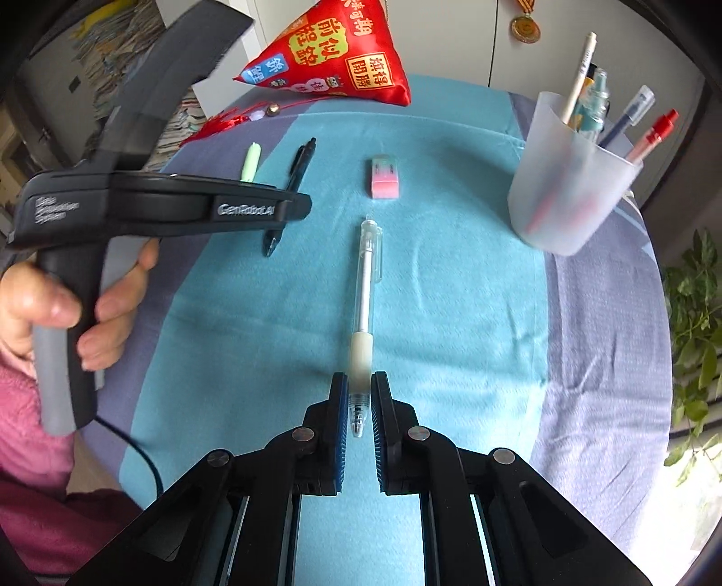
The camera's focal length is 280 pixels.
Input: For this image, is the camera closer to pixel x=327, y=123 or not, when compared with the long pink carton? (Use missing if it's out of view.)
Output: missing
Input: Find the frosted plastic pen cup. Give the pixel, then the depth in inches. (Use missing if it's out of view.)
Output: x=571, y=189, 4.4 inches
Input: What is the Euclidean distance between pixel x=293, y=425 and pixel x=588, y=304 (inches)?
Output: 7.9
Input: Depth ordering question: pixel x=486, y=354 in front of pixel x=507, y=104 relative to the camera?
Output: yep
